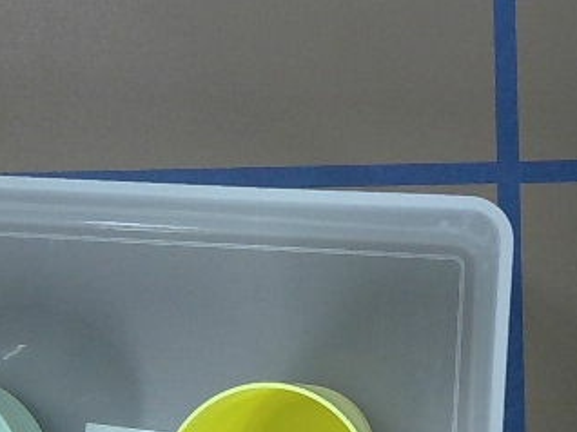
**Question:** please estimate depth for the spot at (28, 157)
(a) 11.1 in
(b) 16.4 in
(c) 7.5 in
**Answer:** b

**Question:** Estimate how far from the lens the spot at (530, 198) is.
(a) 28.3 in
(b) 55.7 in
(c) 14.4 in
**Answer:** c

**Question:** Work out how far the spot at (107, 93) is from the camera's viewpoint.
(a) 16.2 in
(b) 10.8 in
**Answer:** a

**Question:** At what distance from the camera does the spot at (185, 164) appear?
(a) 15.8 in
(b) 27.9 in
(c) 49.2 in
**Answer:** a

**Question:** Has the spot at (244, 291) got more than 30 in of space between it and the camera?
(a) Yes
(b) No
**Answer:** b

**Question:** How far is the spot at (296, 113) from me, looking through this camera?
(a) 52.8 in
(b) 15.4 in
(c) 28.5 in
**Answer:** b

**Question:** Give me the range from the camera to the spot at (539, 196).
(a) 14.4 in
(b) 27.6 in
**Answer:** a

**Question:** Using depth, how far is the spot at (296, 113) from the spot at (185, 164)?
(a) 1.4 in
(b) 2.2 in
(c) 0.9 in
**Answer:** b

